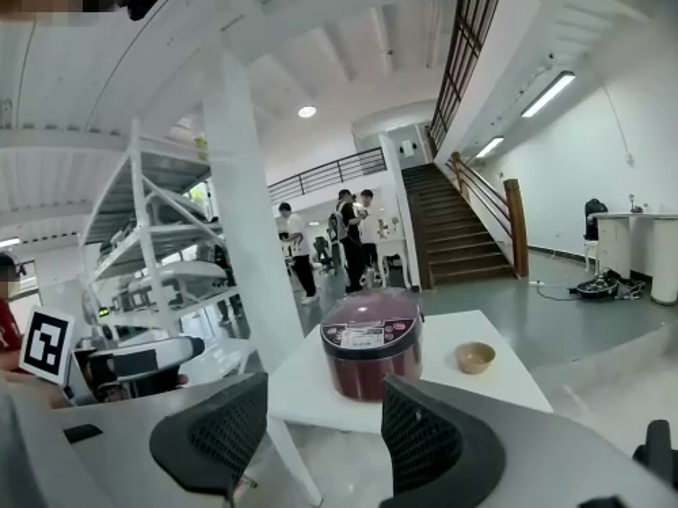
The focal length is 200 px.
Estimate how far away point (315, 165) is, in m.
6.964
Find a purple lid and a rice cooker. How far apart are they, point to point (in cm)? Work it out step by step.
Purple lid: at (377, 304), depth ≈ 50.9 cm
Rice cooker: at (370, 335), depth ≈ 40.6 cm
Difference in the image plane ≈ 6.6 cm
Depth difference = 50.9 − 40.6 = 10.3 cm
Distance = √(difference in the image plane² + depth difference²) = √(6.6² + 10.3²) = 12.2 cm
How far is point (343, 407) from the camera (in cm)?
49.1
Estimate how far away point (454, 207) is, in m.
3.734
